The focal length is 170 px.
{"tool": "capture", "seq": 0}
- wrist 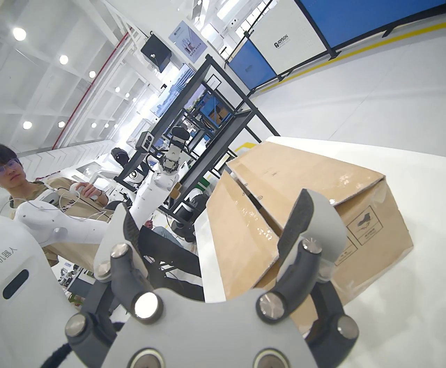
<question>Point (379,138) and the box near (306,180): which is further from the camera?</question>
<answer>Point (379,138)</answer>
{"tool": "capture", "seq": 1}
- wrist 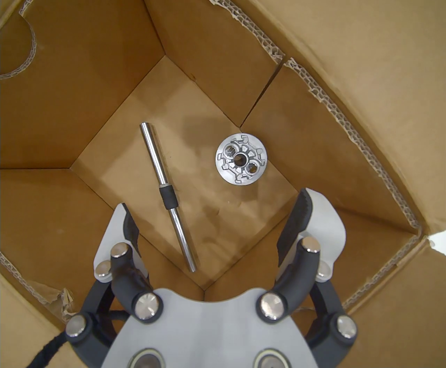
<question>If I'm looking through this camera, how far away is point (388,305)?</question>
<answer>10.2 centimetres</answer>
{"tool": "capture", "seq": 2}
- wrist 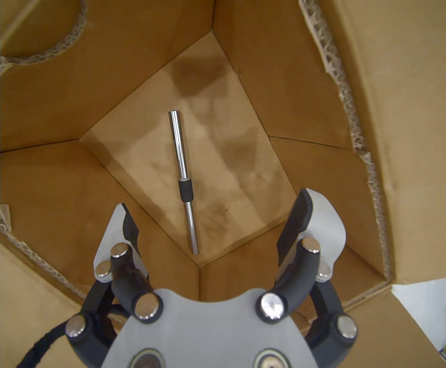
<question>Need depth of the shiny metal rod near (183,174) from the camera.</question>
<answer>24.0 centimetres</answer>
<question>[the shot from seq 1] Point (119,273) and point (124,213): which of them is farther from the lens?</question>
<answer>Point (124,213)</answer>
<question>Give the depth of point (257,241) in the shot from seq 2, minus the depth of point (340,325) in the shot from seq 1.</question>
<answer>24.0 centimetres</answer>
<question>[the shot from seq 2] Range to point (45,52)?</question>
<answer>7.9 centimetres</answer>
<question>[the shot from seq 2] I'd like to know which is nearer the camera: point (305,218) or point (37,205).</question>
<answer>Point (305,218)</answer>
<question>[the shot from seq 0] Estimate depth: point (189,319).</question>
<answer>5.9 centimetres</answer>
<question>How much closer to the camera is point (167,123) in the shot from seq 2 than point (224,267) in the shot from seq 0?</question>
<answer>4.0 centimetres</answer>
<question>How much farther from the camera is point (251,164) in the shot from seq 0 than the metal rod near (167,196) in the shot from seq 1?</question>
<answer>13.3 centimetres</answer>
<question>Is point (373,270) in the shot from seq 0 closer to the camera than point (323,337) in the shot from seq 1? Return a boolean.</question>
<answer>False</answer>
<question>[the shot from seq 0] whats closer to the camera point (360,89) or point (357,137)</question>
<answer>Point (357,137)</answer>
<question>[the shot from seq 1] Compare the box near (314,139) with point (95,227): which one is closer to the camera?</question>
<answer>The box near (314,139)</answer>
